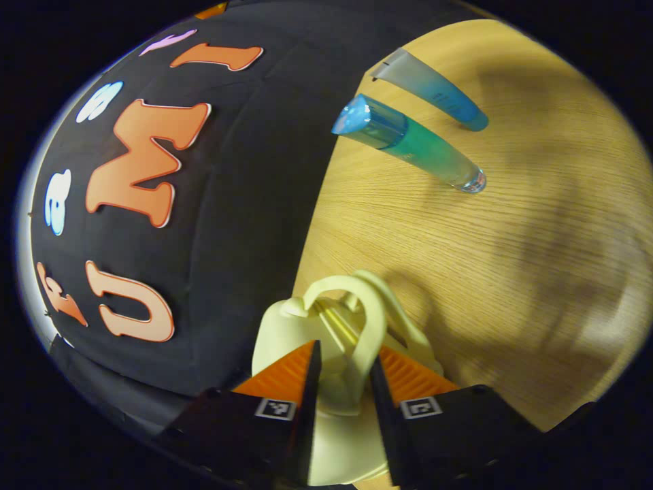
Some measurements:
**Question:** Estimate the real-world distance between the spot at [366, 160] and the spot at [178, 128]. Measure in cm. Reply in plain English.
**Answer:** Around 52.9 centimetres, point to point.

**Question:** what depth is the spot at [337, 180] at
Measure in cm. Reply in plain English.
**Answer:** Approximately 54.0 centimetres.

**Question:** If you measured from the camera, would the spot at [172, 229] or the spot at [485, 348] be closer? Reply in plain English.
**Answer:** Going with the spot at [485, 348].

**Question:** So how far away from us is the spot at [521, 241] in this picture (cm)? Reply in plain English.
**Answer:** It's about 12.2 centimetres away.

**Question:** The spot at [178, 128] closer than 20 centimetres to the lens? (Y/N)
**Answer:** N.

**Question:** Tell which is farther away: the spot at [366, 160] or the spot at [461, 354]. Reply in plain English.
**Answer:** That's the spot at [366, 160].

